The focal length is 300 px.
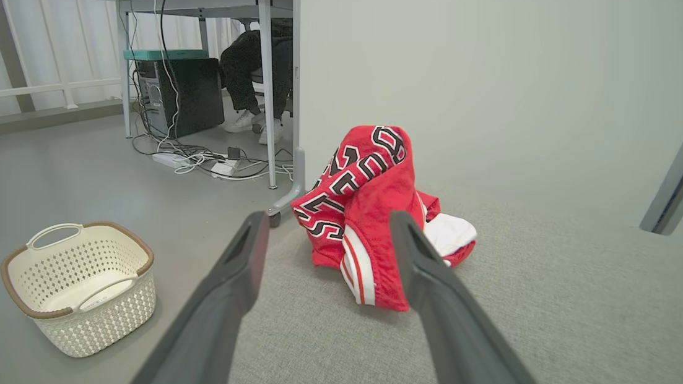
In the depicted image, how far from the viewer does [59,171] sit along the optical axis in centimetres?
151.0

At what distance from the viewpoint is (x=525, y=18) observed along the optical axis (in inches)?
26.48

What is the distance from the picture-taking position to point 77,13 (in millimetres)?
2244

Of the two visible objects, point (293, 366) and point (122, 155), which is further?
point (122, 155)

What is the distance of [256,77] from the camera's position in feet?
6.53

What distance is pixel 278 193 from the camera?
134.4cm

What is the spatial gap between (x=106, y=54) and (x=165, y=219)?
2345mm

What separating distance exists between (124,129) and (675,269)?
2.79 m

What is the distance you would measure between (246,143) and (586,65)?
1789 mm

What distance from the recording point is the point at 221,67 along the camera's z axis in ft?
6.72

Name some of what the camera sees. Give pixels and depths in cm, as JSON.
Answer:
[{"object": "garment", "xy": [374, 203], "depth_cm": 26.7}]

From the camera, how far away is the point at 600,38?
0.62m

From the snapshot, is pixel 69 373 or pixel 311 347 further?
pixel 69 373

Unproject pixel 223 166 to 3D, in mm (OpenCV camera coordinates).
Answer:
(-599, -132, 1539)

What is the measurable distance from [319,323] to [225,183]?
1289 millimetres

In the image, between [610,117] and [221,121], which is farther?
[221,121]

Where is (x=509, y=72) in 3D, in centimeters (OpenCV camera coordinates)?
(40.0, -28.5, 72.5)

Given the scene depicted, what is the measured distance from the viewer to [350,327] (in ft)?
0.84
